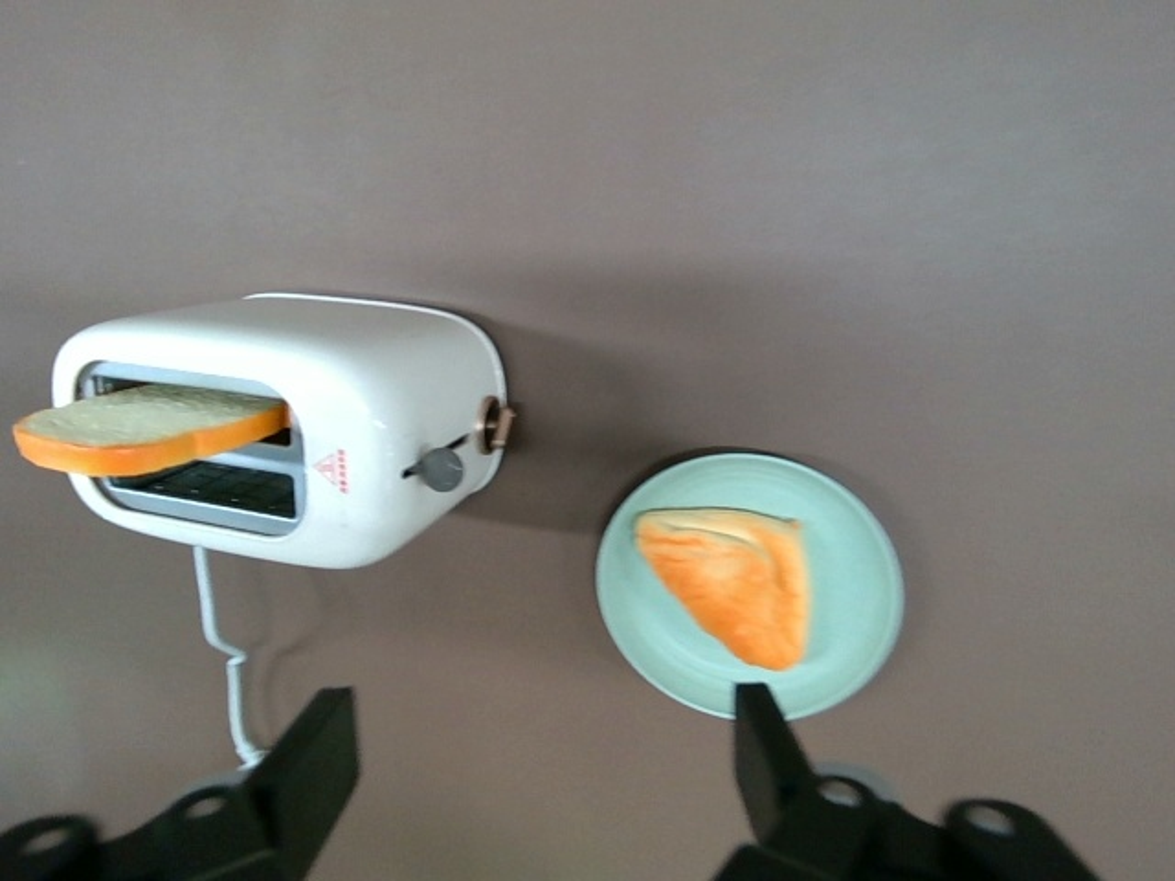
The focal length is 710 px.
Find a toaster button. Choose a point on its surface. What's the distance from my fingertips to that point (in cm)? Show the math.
Where the fingertips would meet: at (551, 685), depth ≈ 15.5 cm
Toaster button: at (439, 470), depth ≈ 37.3 cm
Forward = object depth - fingertip depth = 37.3 - 15.5 = 21.8 cm
Right of the fingertips ≈ -7.2 cm
Down from the fingertips ≈ -3.8 cm
Straight-line distance = √(forward² + right² + down²) = √(21.8² + (-7.2)² + (-3.8)²) = 23.3 cm
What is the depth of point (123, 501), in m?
0.415
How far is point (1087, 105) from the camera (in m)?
0.375
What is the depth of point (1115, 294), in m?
0.394
